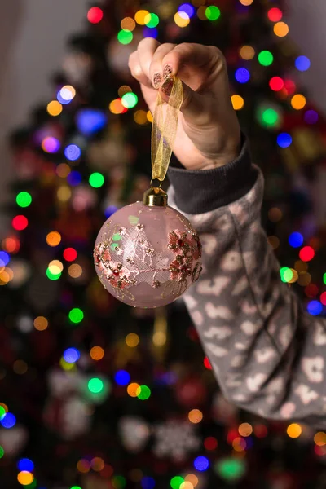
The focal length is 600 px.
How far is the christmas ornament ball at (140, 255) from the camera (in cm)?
60.3
